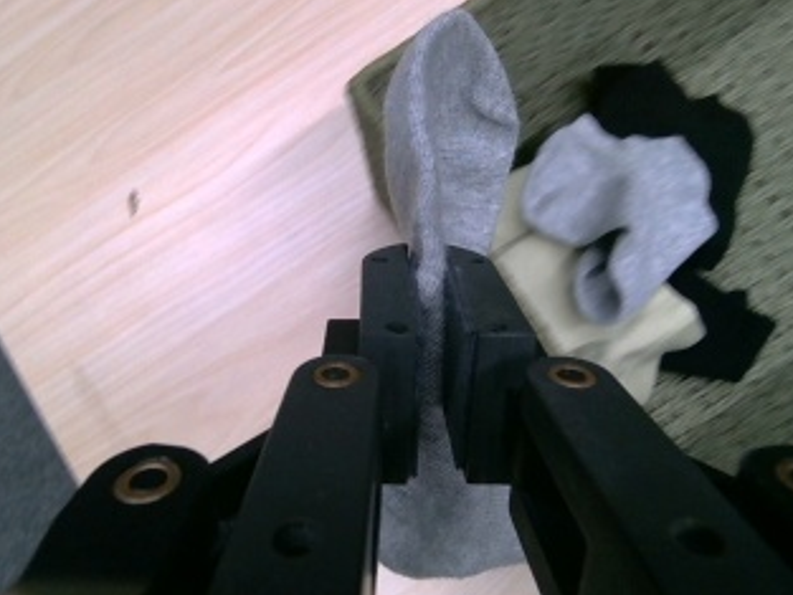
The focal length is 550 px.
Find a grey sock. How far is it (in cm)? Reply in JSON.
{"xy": [619, 191], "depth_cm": 26.1}
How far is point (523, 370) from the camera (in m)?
0.086
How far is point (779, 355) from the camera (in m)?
0.300
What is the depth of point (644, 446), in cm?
6.3
